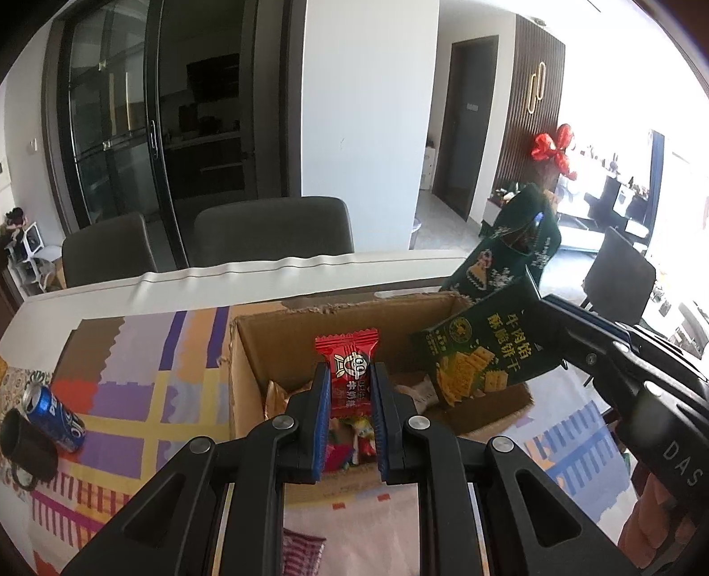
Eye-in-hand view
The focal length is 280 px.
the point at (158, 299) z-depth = 45.8 centimetres
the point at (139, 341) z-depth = 36.9 centimetres
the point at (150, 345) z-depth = 36.8 centimetres
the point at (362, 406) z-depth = 11.7 centimetres
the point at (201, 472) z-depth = 5.3 centimetres
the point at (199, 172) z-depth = 262.9 centimetres
